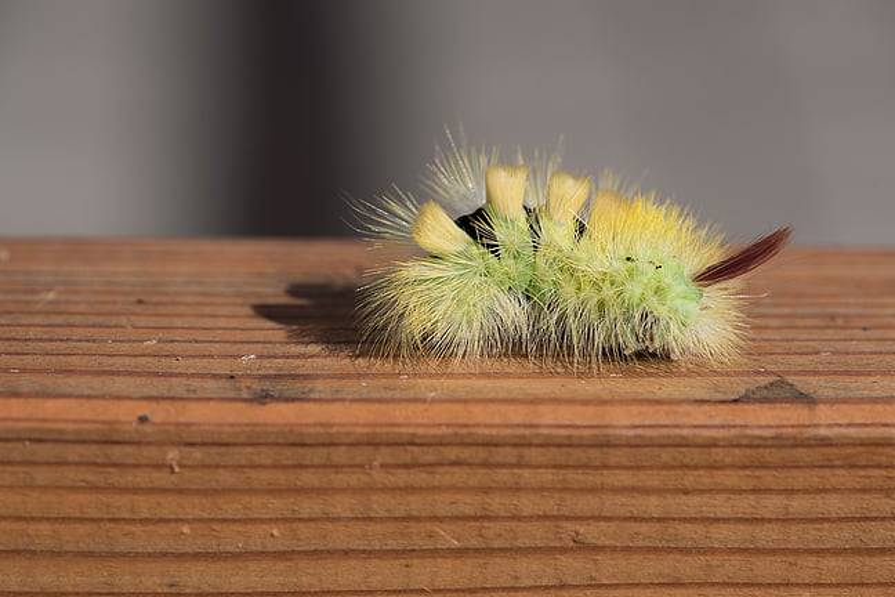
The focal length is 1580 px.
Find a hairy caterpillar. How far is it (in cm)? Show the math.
Location: (549, 267)
Edges: (362, 230), (768, 259)
Size in pixels = √((768 − 362)² + (259 − 230)²) = 407 px
True size ≈ 3.6 cm
Depth = focal length × true size / size in pixels = 1580 × 3.6 / 407 = 14.0 cm
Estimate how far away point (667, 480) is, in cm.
11.1
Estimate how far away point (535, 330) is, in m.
0.137
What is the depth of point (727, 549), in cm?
11.3
